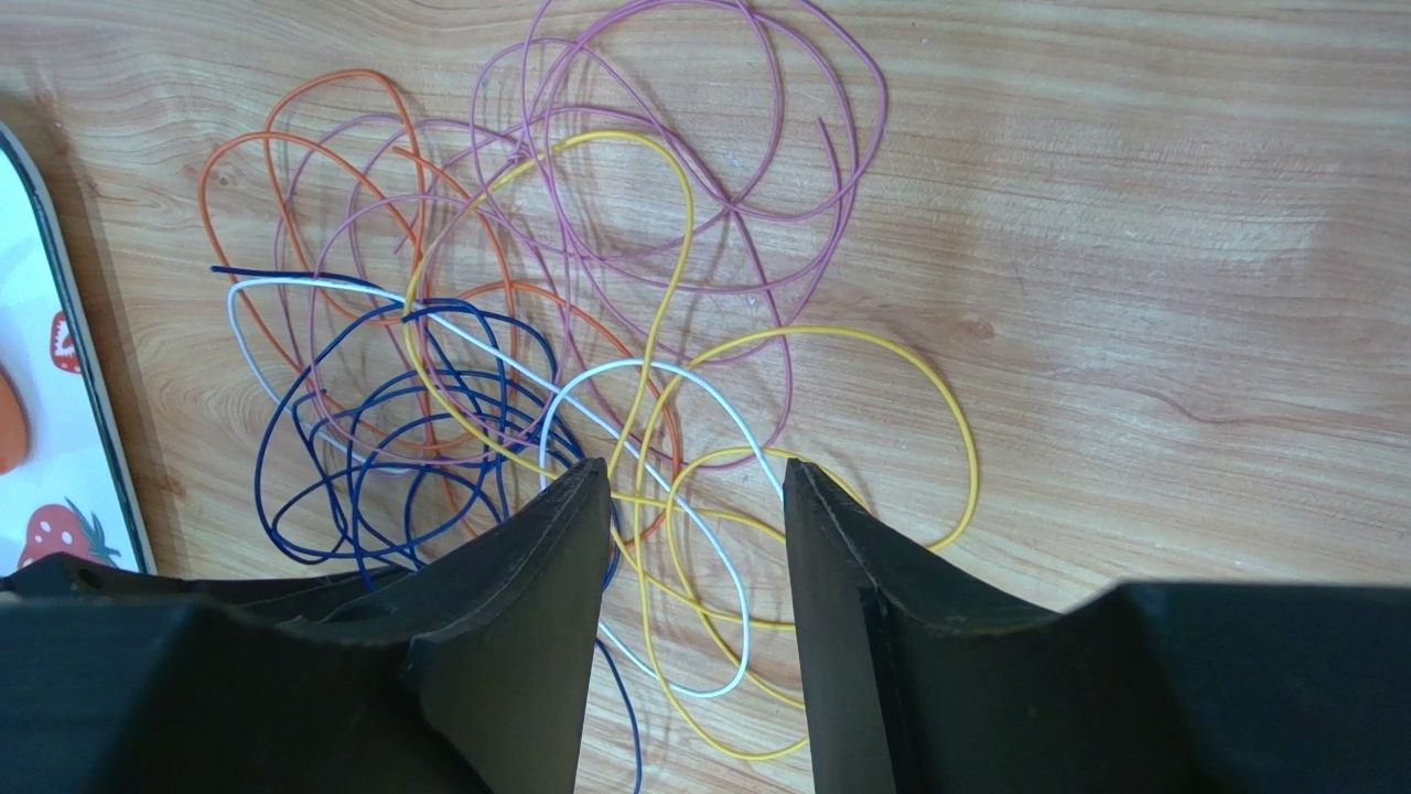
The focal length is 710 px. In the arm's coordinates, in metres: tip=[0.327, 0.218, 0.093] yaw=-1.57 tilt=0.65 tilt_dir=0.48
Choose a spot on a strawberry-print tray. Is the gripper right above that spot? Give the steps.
Strawberry-print tray: pixel (66, 492)
Going straight down, the gripper lands at: (780, 377)
Gap right in the image ≈ -0.384 m
Gap up in the image ≈ -0.097 m
Image right, in the arm's axes = (cos(yaw), sin(yaw)) = (cos(-1.57), sin(-1.57)) = (0.001, -1.000)
Image up, in the arm's axes = (-sin(yaw), cos(yaw)) = (1.000, 0.001)
Move = gap right × image right + gap up × image up = -0.384 × (0.001, -1.000) + (-0.097) × (1.000, 0.001) = (-0.097, 0.384) m
Target = tip + move = (0.327, 0.218) + (-0.097, 0.384) = (0.230, 0.602) m
Length of the move = √((-0.097)² + 0.384²) = 0.396 m
Lined up (within 0.02 m)? 0.396 ≥ 0.02, so no
